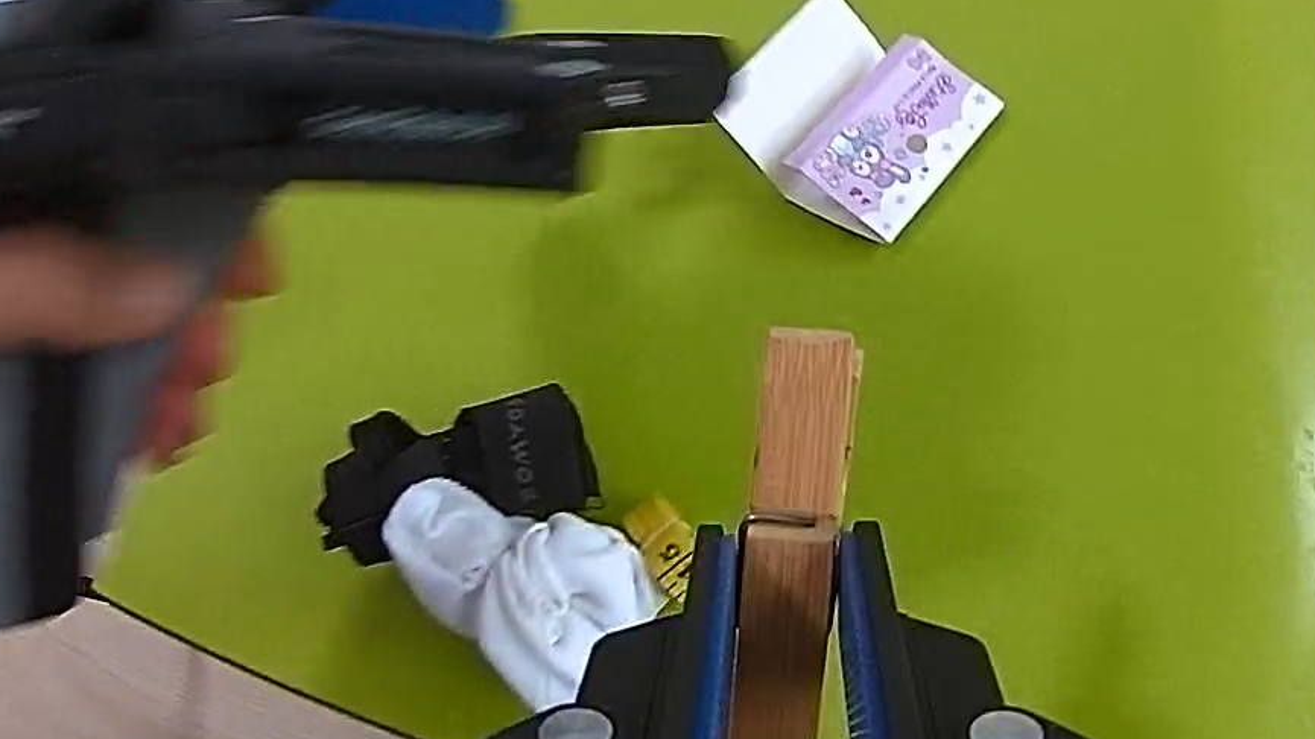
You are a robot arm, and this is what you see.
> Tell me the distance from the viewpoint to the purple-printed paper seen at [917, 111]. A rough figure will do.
286 mm
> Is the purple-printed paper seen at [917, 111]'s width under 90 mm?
yes
